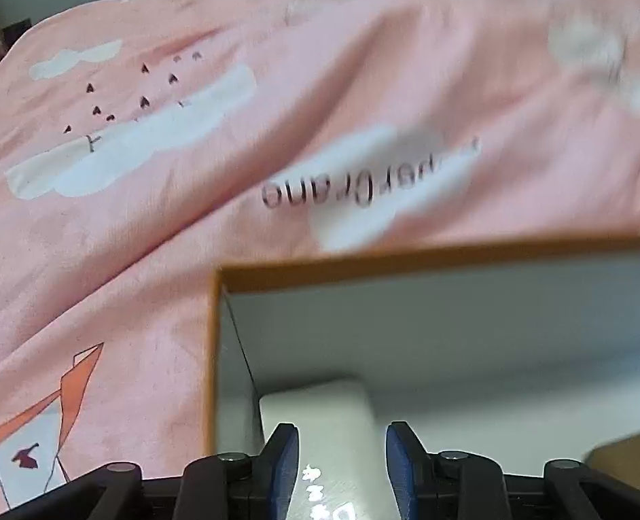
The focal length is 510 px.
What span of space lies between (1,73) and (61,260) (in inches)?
21.08

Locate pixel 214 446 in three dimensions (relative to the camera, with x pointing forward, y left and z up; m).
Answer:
(0.146, 0.033, -0.057)

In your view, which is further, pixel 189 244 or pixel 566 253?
pixel 189 244

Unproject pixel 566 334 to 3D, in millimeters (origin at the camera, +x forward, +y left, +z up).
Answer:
(262, -140, -40)

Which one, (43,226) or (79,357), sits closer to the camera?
(79,357)

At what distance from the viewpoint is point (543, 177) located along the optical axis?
0.362m

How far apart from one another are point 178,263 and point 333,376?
127 millimetres

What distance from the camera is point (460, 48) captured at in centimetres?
41.0

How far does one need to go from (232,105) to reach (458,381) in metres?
0.276

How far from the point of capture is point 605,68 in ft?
1.573

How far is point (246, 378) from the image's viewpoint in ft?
0.764

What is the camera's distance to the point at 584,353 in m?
0.283

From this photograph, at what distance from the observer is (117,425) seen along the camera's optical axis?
0.253 meters

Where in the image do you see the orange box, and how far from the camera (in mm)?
[477,255], 207 mm

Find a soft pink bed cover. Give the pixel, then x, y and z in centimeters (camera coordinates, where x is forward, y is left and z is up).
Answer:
[137,282], at (30.7, 11.5, -1.2)

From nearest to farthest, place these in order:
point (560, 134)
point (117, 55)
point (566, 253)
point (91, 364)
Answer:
point (566, 253), point (91, 364), point (560, 134), point (117, 55)

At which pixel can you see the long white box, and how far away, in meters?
(326, 426), 0.245 meters

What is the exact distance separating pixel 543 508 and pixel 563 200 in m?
0.313

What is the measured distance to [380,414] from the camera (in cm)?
27.4

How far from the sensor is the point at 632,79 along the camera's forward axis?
1.677 feet
